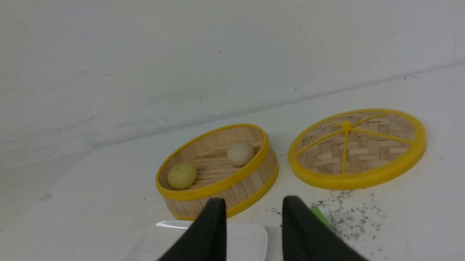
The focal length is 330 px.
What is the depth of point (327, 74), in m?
0.779
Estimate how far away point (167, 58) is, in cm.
87.4
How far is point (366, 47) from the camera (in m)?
0.724
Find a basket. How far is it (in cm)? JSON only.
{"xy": [230, 182], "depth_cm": 51.1}
